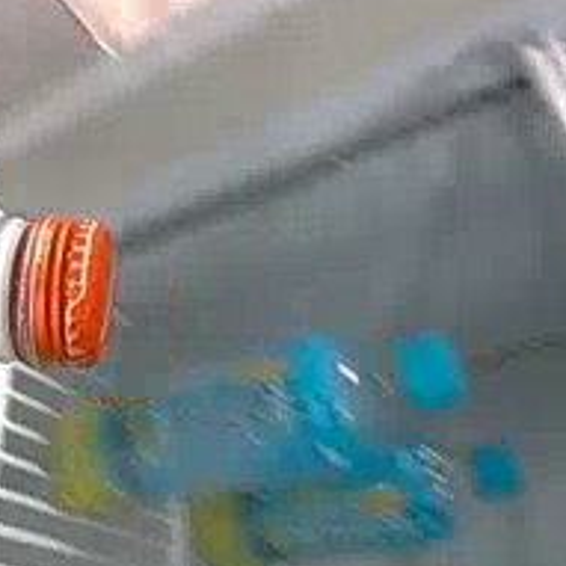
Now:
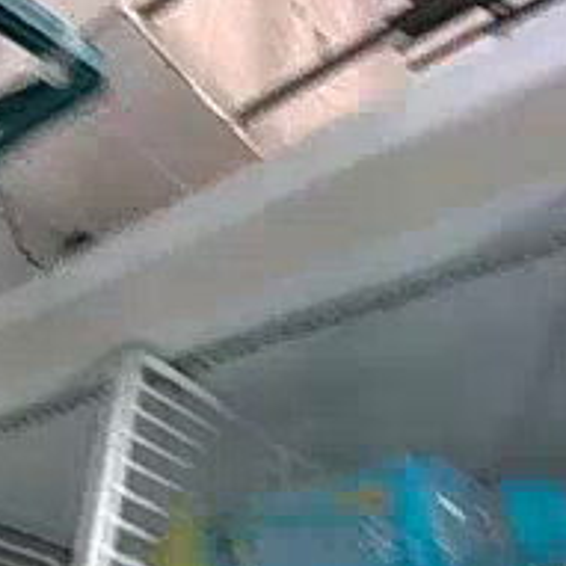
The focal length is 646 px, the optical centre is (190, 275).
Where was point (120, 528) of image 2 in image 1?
[12, 431]
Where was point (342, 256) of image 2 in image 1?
[238, 134]
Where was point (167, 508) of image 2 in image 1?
[62, 411]
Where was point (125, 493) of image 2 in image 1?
[17, 395]
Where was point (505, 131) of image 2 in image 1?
out of view
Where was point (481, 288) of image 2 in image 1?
[374, 169]
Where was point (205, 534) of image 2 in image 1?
[104, 429]
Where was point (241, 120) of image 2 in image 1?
hidden
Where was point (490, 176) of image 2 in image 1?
[384, 37]
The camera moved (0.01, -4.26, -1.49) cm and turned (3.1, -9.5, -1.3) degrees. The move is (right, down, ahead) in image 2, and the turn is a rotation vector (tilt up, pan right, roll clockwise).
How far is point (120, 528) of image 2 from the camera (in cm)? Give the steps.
In image 1: (12, 431)
Lens distortion: small
Without the rotation = (12, 431) rotated by (-3.1, 9.5, 1.3) degrees = (118, 460)
Shift in y = 460 − 528 = -68 px
Pixels from centre = 460 − 275 = 185 px
Depth = (focal length × move down − pixels from centre × move ahead) ÷ shift = (646 × (-4.26) − 185 × (-1.49)) ÷ (-68) = (-2751.96 − (-275.65)) ÷ (-68) = -2476.31 ÷ (-68) = 36.4 cm
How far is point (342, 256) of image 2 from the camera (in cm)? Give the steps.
In image 1: (238, 134)
Lens distortion: small
Without the rotation = (238, 134) rotated by (-3.1, 9.5, 1.3) degrees = (350, 169)
Shift in y = 169 − 256 = -87 px
Pixels from centre = 169 − 275 = -106 px
Depth = (focal length × move down − pixels from centre × move ahead) ÷ shift = (646 × (-4.26) − (-106) × (-1.49)) ÷ (-87) = (-2751.96 − 157.94) ÷ (-87) = -2909.9 ÷ (-87) = 33.4 cm
